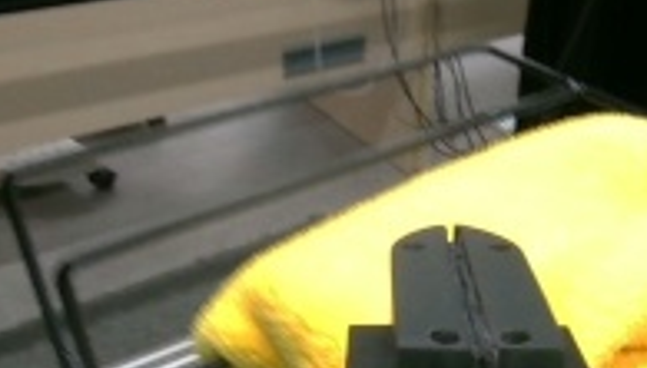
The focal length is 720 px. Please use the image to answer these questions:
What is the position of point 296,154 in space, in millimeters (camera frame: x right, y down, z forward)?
(-70, -81, 2046)

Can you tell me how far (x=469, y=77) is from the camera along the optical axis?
76.15 inches

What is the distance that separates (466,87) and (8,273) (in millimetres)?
1195

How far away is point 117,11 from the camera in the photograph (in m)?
1.374

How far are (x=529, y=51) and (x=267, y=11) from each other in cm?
57.4

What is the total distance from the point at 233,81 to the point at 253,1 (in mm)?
170

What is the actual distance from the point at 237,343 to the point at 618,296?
72 mm

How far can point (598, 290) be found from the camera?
0.111 metres

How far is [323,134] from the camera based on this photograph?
7.053 ft

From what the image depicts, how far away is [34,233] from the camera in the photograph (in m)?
1.709

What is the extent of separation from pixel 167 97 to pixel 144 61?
9.2 centimetres

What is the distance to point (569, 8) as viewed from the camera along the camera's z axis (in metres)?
1.512

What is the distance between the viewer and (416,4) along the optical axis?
171.0cm

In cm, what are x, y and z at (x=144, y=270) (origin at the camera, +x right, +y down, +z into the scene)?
(-39.4, 19.3, 162.0)

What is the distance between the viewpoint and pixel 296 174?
76.85 inches

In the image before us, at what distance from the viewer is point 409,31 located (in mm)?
1734

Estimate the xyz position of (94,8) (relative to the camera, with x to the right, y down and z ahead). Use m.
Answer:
(-0.407, -0.312, 1.352)

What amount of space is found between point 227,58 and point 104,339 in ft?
2.039
